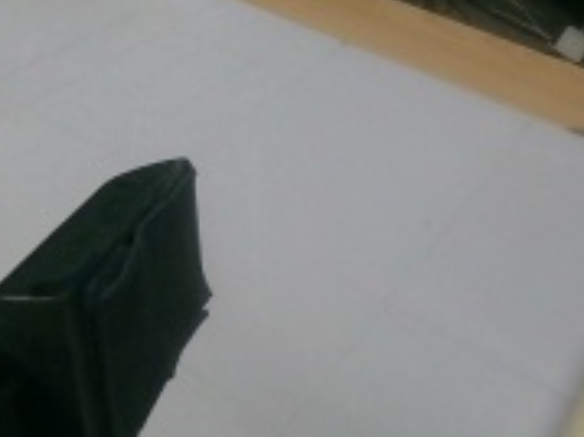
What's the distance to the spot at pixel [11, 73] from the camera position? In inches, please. roughly 15.3 inches
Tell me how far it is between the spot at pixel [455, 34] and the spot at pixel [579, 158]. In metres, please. roughly 0.155 metres
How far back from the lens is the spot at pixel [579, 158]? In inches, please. roughly 13.3 inches
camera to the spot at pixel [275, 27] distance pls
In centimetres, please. roughly 42.7 centimetres
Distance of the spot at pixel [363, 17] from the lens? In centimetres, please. roughly 47.1 centimetres
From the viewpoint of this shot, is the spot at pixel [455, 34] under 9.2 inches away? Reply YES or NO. NO
